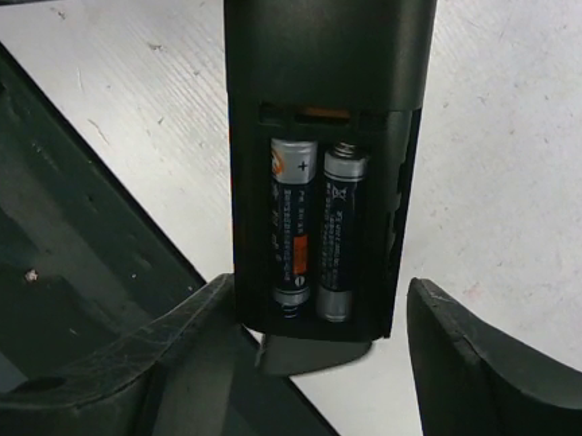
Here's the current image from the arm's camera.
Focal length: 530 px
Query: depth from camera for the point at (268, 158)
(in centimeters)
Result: Roughly 11.1 centimeters from the viewpoint.
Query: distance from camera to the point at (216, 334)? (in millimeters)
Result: Maybe 112 millimeters.
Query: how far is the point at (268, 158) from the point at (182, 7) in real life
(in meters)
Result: I get 0.204 meters.
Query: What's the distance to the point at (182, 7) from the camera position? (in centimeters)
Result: The depth is 28.2 centimeters.
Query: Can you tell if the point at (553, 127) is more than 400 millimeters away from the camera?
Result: no
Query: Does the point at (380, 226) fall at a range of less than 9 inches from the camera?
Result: yes
